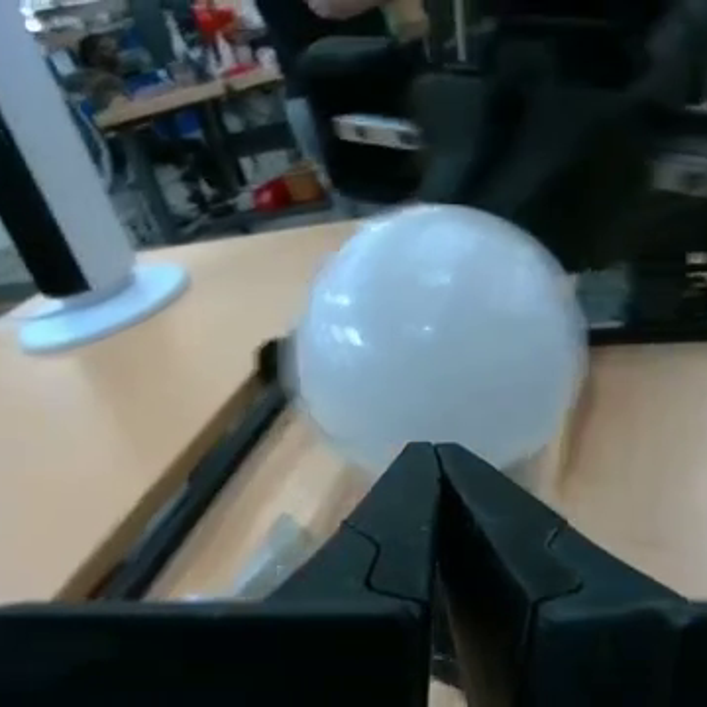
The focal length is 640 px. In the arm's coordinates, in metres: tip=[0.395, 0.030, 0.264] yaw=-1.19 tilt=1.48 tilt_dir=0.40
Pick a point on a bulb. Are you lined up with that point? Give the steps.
Bulb: pixel (442, 344)
Spot straight below the gripper: below the image
Gap right in the image ≈ 0.006 m
Gap up in the image ≈ 0.017 m
Image right, in the arm's axes = (cos(yaw), sin(yaw)) = (cos(-1.19), sin(-1.19)) = (0.372, -0.928)
Image up, in the arm's axes = (-sin(yaw), cos(yaw)) = (0.928, 0.372)
Move = gap right × image right + gap up × image up = 0.006 × (0.372, -0.928) + 0.017 × (0.928, 0.372) = (0.018, 0.001) m
Target = tip + move = (0.395, 0.030) + (0.018, 0.001) = (0.413, 0.031) m
Length of the move = √(0.018² + 0.001²) = 0.018 m
Lined up (within 0.02 m)? 0.018 < 0.02, so yes
